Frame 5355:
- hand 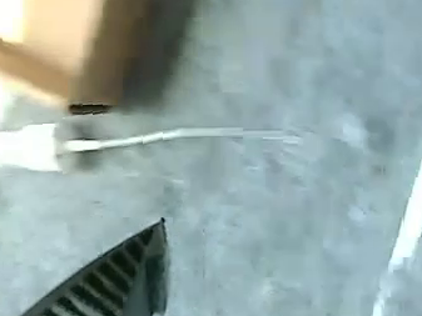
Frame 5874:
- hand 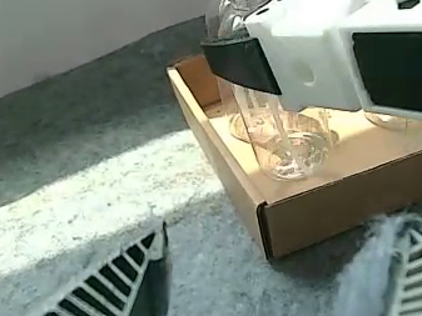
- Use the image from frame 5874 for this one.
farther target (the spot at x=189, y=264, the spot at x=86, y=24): The spot at x=86, y=24
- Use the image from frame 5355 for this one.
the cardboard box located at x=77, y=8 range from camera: 25.4 cm
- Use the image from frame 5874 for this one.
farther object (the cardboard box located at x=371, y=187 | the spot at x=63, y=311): The cardboard box located at x=371, y=187
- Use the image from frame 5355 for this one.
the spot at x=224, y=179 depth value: 24.7 cm
